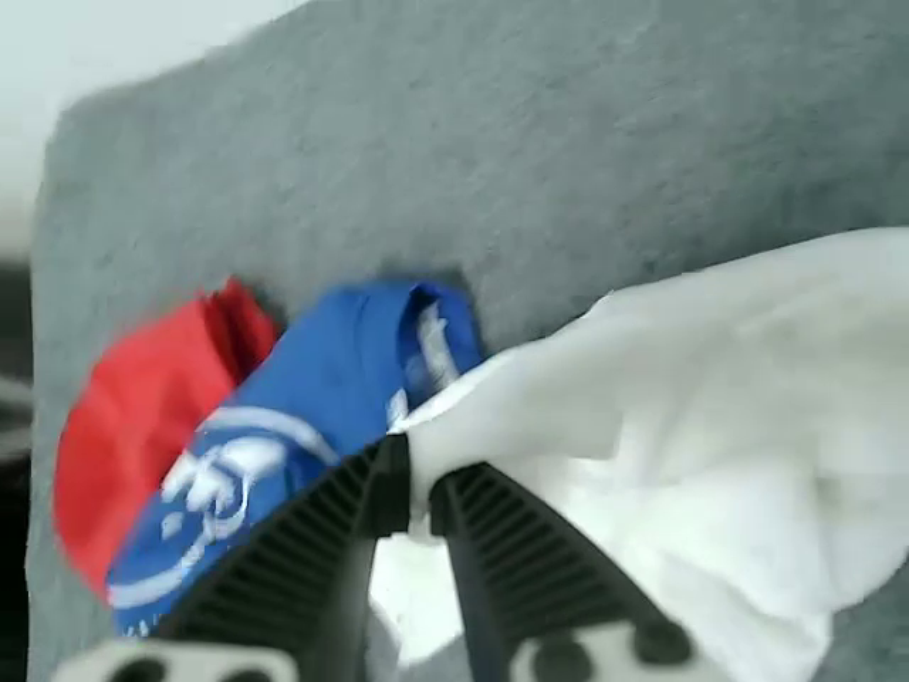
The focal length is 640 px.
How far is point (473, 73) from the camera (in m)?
0.346
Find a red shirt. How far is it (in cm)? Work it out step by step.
Location: (137, 412)
Edge pixels: (61, 540), (235, 278)
Apparent size = √((235 - 61)² + (540 - 278)²) = 315 px
Real size ≈ 17.0 cm
Depth = focal length · real size / apparent size = 640 · 17.0 / 315 = 34.5 cm
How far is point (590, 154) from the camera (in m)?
0.310
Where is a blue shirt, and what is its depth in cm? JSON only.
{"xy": [328, 412], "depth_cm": 30.5}
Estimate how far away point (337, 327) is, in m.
0.309
